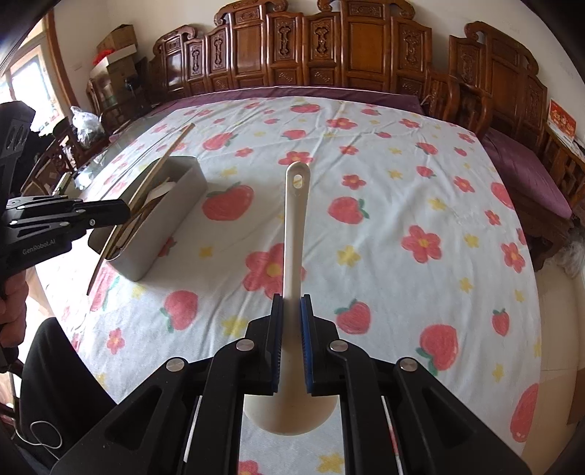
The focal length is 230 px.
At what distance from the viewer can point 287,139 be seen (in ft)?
1.350

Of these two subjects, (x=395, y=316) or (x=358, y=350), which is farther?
(x=395, y=316)

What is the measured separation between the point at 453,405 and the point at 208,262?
265mm

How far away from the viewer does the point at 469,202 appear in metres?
0.275

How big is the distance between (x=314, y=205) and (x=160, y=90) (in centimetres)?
201.2

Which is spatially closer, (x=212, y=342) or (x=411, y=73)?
(x=212, y=342)

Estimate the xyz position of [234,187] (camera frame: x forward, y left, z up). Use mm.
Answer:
(338, 89, 93)

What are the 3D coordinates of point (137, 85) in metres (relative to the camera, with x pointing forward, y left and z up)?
(1.143, 1.245, 1.306)

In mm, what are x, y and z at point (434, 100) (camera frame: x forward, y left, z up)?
(638, -587, 601)

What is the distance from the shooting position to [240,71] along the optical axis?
109.0cm

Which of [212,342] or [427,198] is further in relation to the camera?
[427,198]

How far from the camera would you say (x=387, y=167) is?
334mm

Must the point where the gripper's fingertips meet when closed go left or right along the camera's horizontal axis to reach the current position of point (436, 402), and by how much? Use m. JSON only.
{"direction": "right", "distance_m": 0.045}

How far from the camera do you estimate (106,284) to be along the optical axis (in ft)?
0.834

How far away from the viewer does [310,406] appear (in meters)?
0.094

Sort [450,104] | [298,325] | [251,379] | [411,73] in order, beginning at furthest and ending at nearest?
[411,73]
[450,104]
[298,325]
[251,379]

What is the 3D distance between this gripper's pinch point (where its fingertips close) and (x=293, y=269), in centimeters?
2.4

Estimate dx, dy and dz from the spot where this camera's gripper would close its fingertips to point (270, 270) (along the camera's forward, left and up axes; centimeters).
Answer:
(11.6, 2.3, 1.1)

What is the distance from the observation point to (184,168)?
0.348 m

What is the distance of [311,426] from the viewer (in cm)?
9.2

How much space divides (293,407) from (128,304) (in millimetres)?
257

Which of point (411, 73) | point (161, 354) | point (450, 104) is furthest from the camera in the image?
point (411, 73)

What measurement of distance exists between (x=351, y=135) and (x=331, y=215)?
9.14 inches

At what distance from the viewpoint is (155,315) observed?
22.3 cm

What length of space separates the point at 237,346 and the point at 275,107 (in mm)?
629

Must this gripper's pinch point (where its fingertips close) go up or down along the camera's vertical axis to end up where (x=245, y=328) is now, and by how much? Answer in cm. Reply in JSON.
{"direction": "down", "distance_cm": 4.4}
